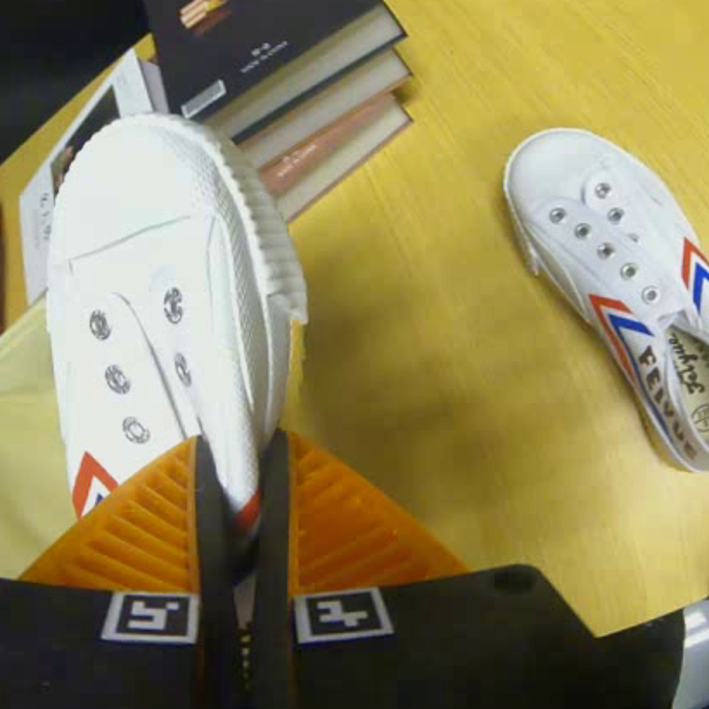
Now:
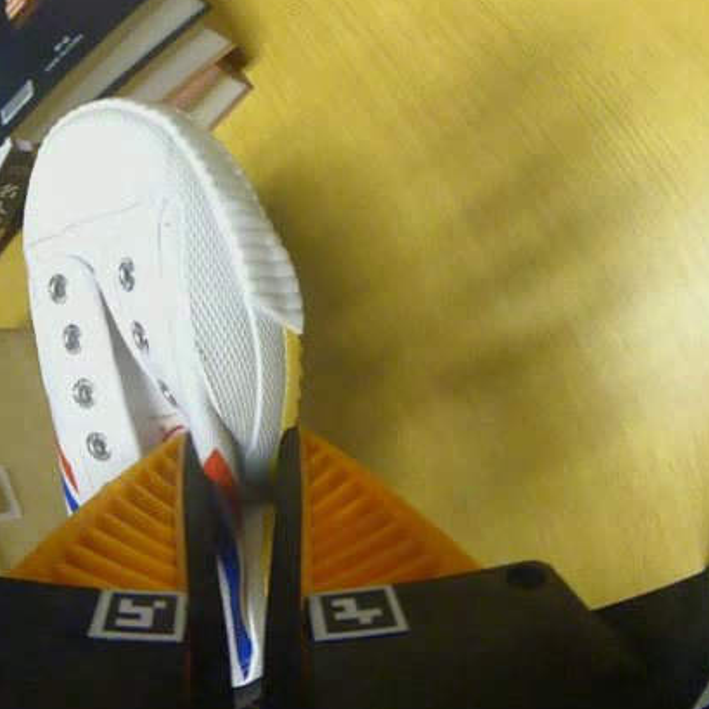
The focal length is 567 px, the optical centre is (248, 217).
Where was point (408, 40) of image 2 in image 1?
[559, 86]
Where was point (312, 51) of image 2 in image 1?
[470, 91]
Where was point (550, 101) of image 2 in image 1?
[680, 139]
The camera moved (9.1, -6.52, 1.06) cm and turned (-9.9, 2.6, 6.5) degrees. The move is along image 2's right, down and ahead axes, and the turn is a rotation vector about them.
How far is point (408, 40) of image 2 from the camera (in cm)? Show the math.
In image 1: (559, 86)
Lens distortion: too large to triangulate
Depth by eye ≈ 32.7 cm
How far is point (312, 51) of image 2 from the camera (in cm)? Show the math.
In image 1: (470, 91)
Lens distortion: too large to triangulate
Depth by eye ≈ 37.1 cm
